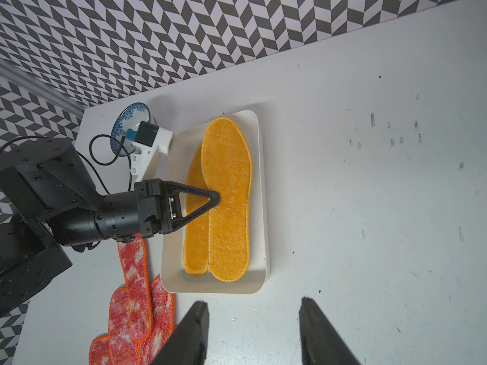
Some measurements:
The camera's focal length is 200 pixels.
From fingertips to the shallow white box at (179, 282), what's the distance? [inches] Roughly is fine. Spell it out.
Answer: eleven inches
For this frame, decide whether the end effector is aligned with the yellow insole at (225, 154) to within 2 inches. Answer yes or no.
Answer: yes
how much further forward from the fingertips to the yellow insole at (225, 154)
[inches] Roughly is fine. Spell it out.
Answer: ten inches
